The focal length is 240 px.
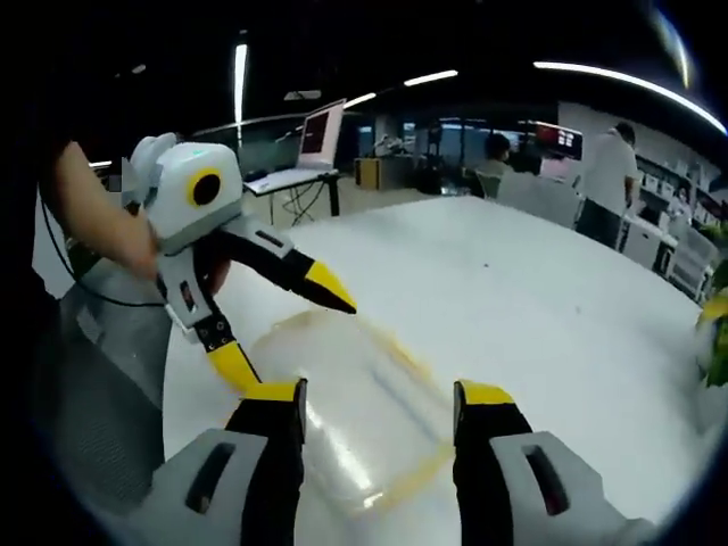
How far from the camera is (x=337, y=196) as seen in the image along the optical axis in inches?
36.42

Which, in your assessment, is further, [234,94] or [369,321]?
[234,94]

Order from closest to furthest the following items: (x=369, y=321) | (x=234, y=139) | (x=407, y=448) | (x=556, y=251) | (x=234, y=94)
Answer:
(x=407, y=448)
(x=369, y=321)
(x=556, y=251)
(x=234, y=94)
(x=234, y=139)

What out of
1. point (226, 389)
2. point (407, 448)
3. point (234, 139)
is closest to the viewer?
point (407, 448)

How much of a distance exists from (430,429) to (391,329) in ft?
0.477

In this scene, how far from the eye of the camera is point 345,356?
271 millimetres

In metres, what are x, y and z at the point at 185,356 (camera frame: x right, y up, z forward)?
(-0.268, -0.114, 0.256)

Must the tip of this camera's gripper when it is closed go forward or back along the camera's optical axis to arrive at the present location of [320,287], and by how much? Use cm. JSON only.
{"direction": "forward", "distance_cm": 5.0}

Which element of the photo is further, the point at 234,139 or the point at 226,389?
the point at 234,139

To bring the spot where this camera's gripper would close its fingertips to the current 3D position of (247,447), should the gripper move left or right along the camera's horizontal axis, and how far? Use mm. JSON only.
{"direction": "left", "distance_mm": 49}

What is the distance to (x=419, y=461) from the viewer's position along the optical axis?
159 mm

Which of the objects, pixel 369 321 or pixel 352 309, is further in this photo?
pixel 369 321

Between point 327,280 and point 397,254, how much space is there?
1.106ft

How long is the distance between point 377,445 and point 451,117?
5.200 meters

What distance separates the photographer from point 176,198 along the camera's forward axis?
0.359 ft

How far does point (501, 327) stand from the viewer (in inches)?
11.71

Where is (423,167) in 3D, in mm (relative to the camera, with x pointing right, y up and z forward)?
(1068, 2306, 4636)

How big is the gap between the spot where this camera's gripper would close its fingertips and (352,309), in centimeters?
7.0

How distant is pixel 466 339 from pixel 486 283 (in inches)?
6.00

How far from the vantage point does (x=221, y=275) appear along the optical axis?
181 mm

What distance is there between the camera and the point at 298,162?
0.940m

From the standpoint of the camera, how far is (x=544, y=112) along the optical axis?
2.628 m

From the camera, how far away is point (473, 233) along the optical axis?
60.8cm

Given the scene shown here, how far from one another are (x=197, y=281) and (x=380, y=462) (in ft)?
0.661

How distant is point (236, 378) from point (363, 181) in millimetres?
5296

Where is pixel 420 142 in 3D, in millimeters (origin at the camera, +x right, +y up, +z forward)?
(999, 2842, 4466)

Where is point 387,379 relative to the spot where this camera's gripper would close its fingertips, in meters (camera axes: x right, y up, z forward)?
(0.004, -0.053, 0.114)
